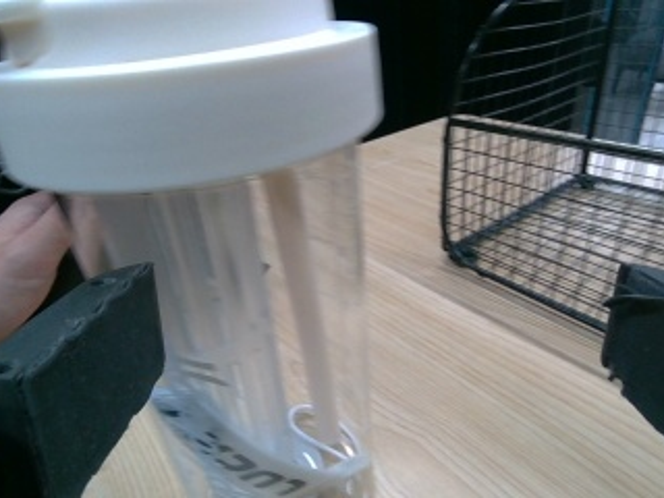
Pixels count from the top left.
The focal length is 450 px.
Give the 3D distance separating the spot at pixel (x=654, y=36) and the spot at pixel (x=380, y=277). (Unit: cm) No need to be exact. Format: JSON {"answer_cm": 186}
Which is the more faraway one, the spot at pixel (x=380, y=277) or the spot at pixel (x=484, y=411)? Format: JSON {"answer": "spot at pixel (x=380, y=277)"}
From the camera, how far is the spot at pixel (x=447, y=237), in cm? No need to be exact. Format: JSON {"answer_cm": 31}
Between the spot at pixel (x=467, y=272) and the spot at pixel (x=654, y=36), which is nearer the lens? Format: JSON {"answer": "spot at pixel (x=467, y=272)"}
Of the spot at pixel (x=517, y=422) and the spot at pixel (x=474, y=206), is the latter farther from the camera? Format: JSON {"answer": true}
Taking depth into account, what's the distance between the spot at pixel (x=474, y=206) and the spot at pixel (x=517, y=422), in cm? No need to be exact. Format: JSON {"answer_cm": 22}
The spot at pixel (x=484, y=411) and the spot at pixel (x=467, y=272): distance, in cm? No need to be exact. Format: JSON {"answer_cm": 12}
